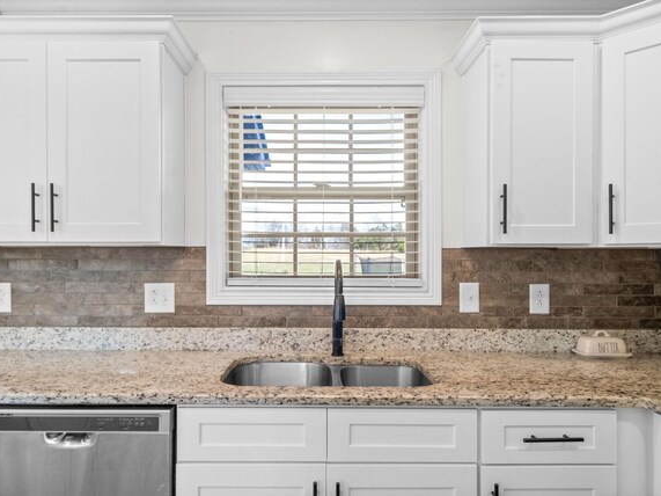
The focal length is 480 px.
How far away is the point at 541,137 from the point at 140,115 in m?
1.54

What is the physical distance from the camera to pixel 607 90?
6.00 feet

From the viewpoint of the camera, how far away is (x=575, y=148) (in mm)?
1834

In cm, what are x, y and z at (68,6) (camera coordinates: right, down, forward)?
(-117, -108, 211)

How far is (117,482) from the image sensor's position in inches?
56.4

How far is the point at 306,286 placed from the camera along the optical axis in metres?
2.19

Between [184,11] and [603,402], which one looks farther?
[184,11]

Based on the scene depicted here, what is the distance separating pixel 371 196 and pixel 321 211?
24 cm

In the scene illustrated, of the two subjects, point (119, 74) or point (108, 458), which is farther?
point (119, 74)

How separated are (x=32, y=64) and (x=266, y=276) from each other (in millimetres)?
1262

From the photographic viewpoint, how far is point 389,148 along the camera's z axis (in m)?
2.23

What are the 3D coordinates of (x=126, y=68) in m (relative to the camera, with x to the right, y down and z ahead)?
(-0.78, -0.69, 1.82)

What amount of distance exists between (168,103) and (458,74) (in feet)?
4.19

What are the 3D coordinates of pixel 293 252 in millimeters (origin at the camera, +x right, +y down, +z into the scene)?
(-174, 19, 2232)

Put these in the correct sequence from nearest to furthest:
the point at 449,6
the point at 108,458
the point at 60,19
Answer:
1. the point at 108,458
2. the point at 60,19
3. the point at 449,6

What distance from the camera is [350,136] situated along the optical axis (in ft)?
7.33

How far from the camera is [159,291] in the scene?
214 centimetres

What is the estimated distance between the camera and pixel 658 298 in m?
2.14

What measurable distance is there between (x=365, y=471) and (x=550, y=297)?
1204 millimetres

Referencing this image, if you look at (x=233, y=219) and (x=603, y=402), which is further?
(x=233, y=219)

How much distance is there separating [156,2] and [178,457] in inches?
73.9

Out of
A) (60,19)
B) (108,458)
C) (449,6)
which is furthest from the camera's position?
(449,6)

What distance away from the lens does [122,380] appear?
1570 mm
